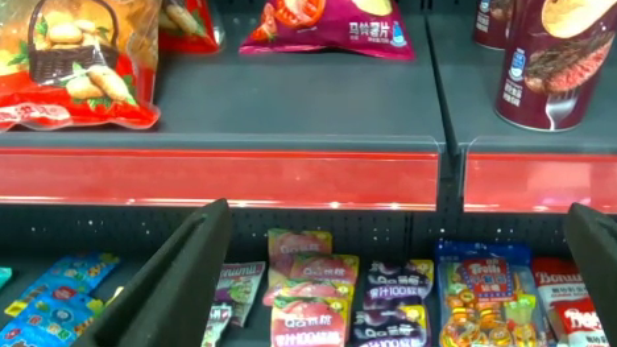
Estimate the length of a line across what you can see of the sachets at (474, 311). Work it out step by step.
True span: about 15.1 cm
Edge pixels: (439, 311), (539, 311)
Apparent span = 539 - 439 = 100 px
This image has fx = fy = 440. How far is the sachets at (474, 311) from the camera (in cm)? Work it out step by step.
Depth = focal length * true span / apparent span = 440 * 15.1 / 100 = 66.4 cm
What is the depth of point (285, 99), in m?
0.353
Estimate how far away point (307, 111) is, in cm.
33.6
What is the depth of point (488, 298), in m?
0.659
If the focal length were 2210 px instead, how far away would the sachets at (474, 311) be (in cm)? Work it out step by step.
Depth = focal length * true span / apparent span = 2210 * 15.1 / 100 = 333.7 cm
